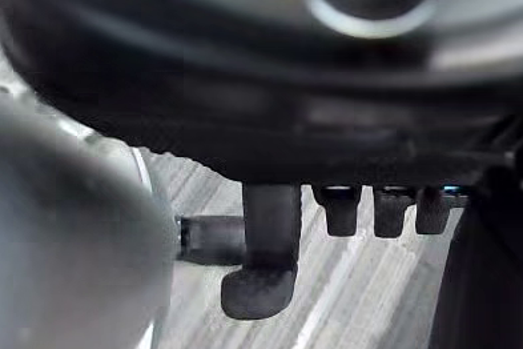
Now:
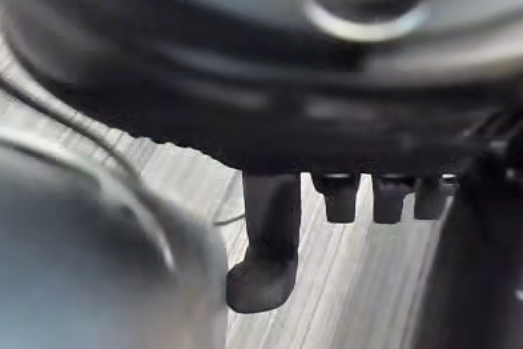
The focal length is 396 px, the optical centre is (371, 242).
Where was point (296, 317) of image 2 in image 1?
hidden
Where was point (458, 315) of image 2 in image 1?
on the gripper
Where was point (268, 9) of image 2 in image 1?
moved
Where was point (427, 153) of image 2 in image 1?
on the gripper
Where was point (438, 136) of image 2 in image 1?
on the gripper
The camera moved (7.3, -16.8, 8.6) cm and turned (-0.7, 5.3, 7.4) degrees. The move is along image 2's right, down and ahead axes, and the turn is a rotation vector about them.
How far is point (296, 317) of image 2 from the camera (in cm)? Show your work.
In image 1: hidden, so can't triangulate
Estimated depth ≈ 61.4 cm
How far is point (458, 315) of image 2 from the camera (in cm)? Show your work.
In image 1: it moves with the camera, so can't triangulate
Estimated depth ≈ 5.7 cm
